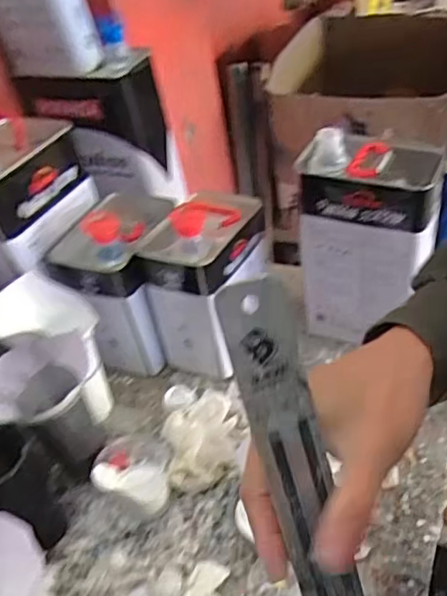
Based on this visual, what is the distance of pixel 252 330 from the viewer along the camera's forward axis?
0.24m

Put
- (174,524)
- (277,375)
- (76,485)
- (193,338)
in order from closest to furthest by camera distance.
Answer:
(277,375) < (174,524) < (76,485) < (193,338)

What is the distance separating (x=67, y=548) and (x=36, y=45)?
0.62 metres

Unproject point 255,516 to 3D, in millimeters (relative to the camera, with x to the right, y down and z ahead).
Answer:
(14, 103, 254)

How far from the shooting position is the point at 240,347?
24.1 centimetres

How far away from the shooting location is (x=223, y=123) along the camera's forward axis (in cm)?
122.7

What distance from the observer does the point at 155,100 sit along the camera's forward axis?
874 millimetres

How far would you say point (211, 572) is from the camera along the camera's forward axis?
1.782 ft

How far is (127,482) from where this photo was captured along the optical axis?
2.046ft

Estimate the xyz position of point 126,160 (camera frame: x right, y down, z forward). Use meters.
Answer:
(-0.127, -0.181, 0.872)

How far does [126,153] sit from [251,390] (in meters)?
0.67

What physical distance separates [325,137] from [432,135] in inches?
16.80

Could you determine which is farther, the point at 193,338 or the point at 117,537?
the point at 193,338

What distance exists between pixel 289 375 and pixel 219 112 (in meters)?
1.02

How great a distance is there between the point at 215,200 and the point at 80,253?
0.632 feet

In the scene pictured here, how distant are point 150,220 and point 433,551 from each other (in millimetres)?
550

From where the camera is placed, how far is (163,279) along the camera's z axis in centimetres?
73.4

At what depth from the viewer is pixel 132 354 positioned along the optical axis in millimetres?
814

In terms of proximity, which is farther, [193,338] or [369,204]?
[193,338]

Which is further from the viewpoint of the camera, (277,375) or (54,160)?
(54,160)

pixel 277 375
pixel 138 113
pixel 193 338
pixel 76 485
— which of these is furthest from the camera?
pixel 138 113

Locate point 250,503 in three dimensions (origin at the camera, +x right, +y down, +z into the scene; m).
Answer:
(0.012, 0.097, 0.256)

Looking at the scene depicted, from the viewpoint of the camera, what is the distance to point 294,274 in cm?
97.6
